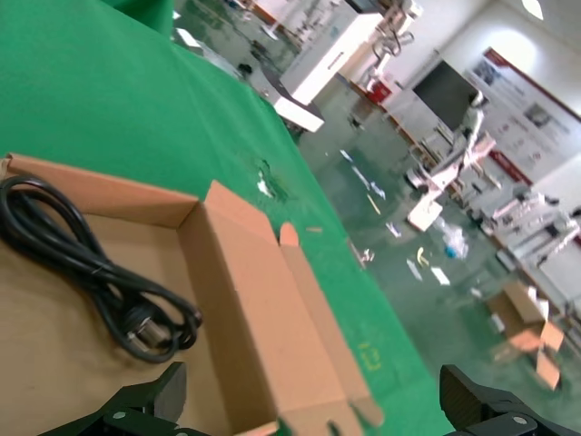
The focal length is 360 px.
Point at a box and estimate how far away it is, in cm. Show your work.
Pixel: (529, 331)
Endpoints: (507, 336), (539, 311)
Size in the image = √((539 - 507)² + (336 - 311)²) = 41 px
Real size ≈ 40.5 cm
Depth = focal length × real size / size in the image = 360 × 40.5 / 41 = 355.6 cm
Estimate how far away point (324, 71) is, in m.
2.957
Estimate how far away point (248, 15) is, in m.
5.539
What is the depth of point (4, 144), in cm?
33.3
